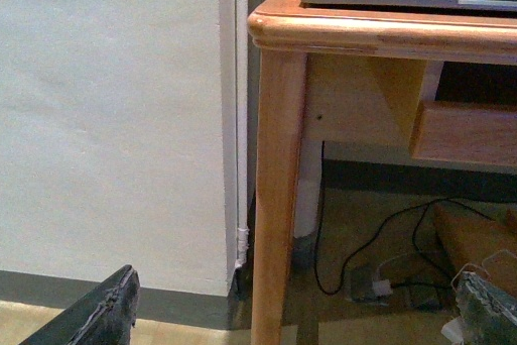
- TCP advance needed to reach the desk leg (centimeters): 26.1
